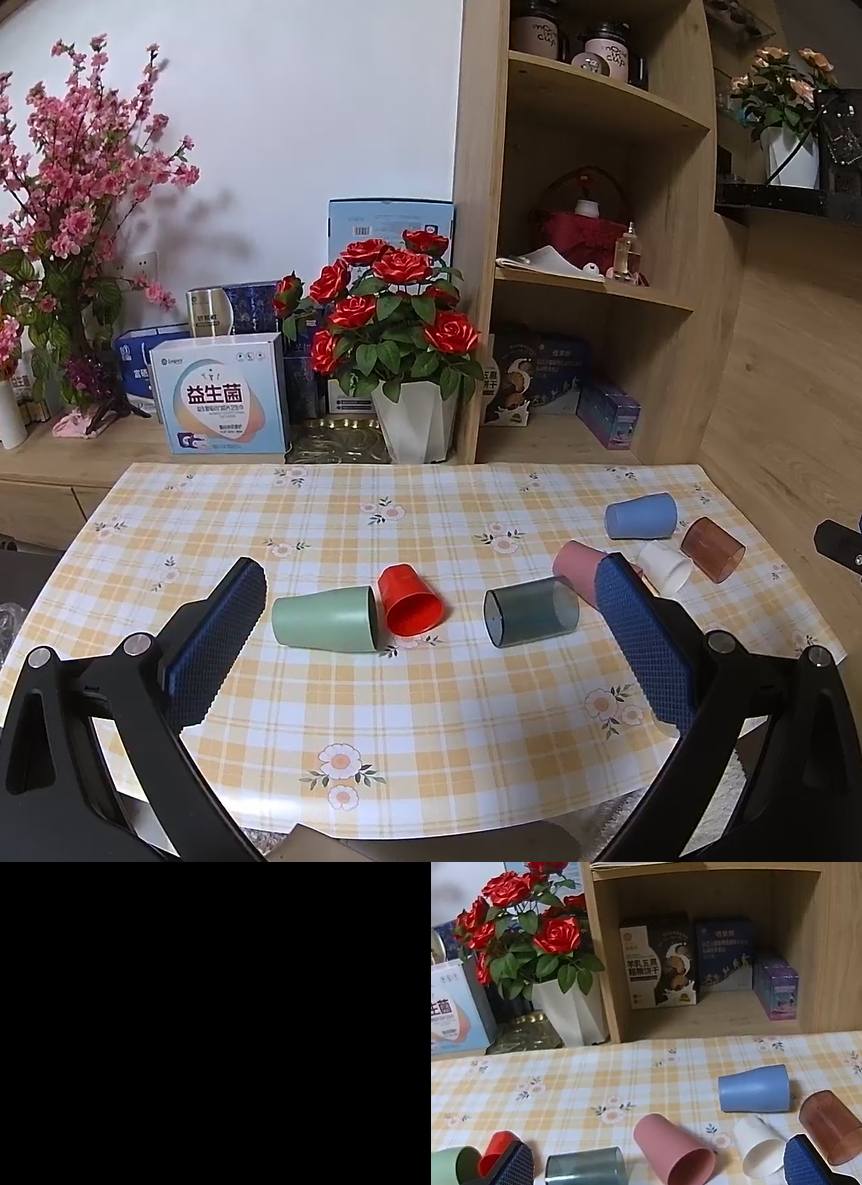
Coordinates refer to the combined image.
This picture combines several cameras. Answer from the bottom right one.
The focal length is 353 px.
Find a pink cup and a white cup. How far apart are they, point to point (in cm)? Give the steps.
Pink cup: at (675, 1155), depth ≈ 39.5 cm
White cup: at (760, 1147), depth ≈ 43.5 cm
Difference across the image ≈ 11.4 cm
Depth difference = 43.5 - 39.5 = 4.0 cm
Distance = sqrt(difference across the image^2 + depth difference^2) = sqrt(11.4^2 + 4.0^2) = 12.1 cm
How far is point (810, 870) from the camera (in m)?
0.523
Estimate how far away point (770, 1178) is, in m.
0.427
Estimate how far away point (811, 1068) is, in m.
0.608
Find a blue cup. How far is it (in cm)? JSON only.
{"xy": [753, 1089], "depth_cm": 50.0}
